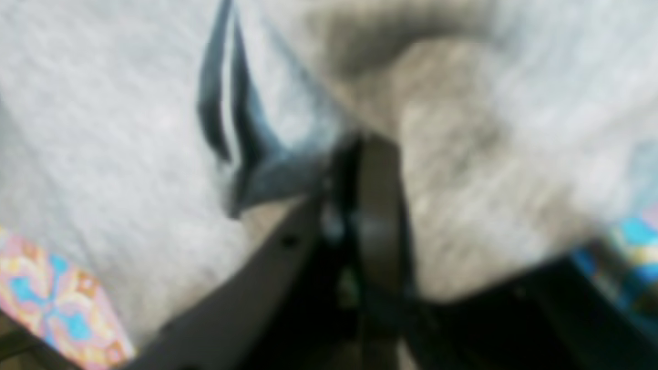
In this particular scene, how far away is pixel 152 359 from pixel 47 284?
0.20 m

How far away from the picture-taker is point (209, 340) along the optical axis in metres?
0.07

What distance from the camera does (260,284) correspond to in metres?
0.08

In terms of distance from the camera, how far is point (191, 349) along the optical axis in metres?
0.06

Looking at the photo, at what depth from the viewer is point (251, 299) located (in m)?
0.07

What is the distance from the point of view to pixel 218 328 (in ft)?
0.22

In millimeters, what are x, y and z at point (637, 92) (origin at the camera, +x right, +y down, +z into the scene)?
(57, -17, 85)

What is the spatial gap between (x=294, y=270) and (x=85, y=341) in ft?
0.63

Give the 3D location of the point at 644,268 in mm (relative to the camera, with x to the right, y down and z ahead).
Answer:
(73, 19, 105)

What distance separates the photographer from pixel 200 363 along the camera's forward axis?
0.06m

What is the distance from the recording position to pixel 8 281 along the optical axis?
25.8cm

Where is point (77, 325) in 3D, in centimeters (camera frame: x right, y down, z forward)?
(-10.7, 6.1, 23.4)

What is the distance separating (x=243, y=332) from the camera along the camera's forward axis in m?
0.07

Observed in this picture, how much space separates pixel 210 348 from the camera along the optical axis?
0.06 meters
